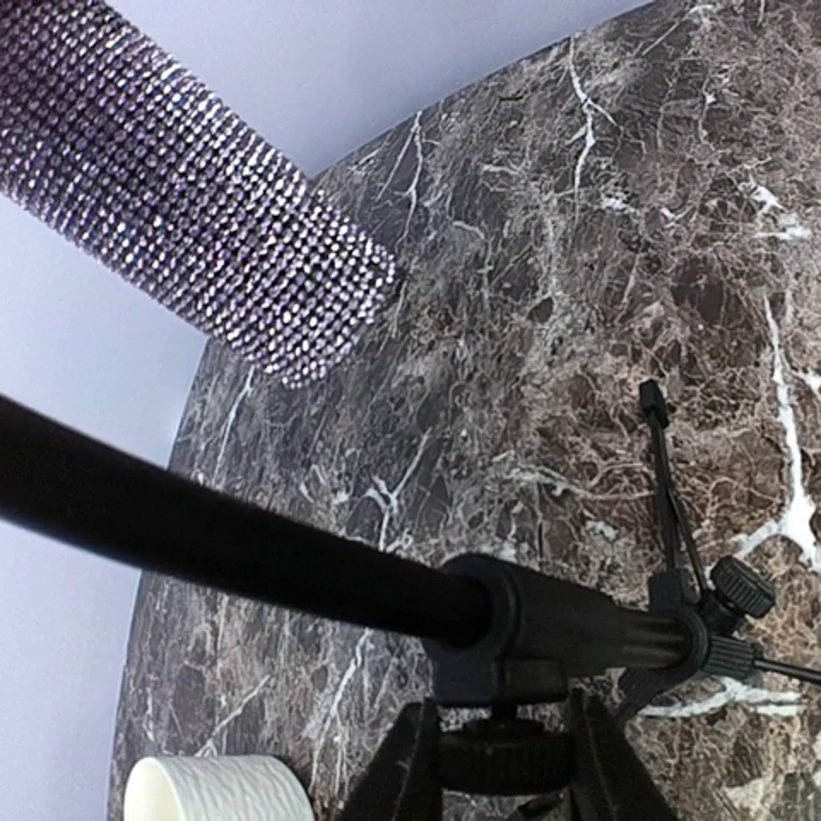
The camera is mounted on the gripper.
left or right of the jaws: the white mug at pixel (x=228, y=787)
left
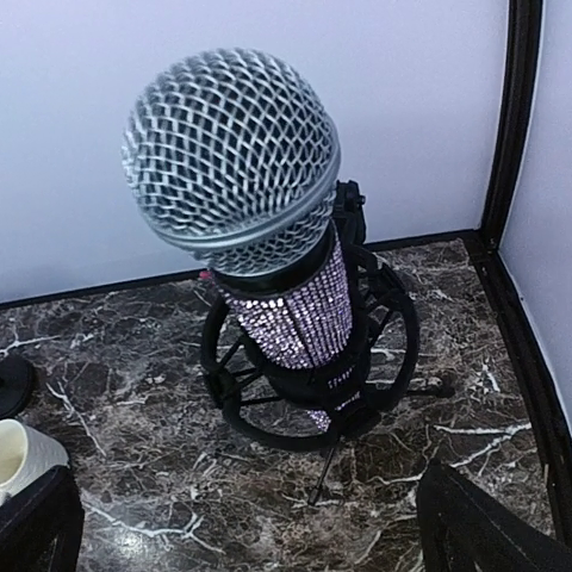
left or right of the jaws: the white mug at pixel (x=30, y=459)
left
